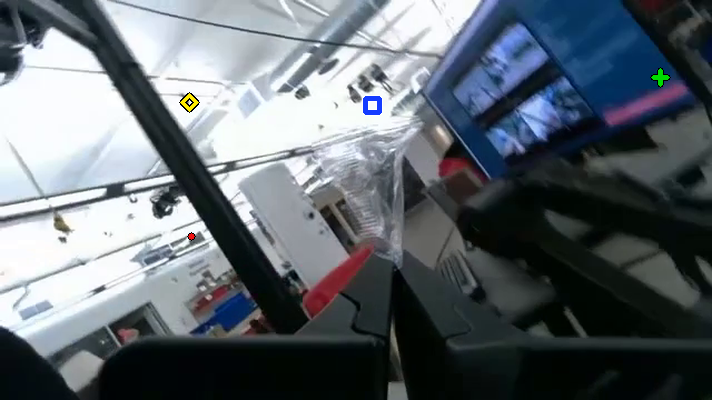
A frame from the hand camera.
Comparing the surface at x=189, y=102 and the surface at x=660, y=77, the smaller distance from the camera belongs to the surface at x=660, y=77.
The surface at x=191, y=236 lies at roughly 5.13 metres from the camera.
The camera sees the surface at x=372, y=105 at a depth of 4.91 metres.
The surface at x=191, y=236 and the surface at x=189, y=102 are 2.35 metres apart.
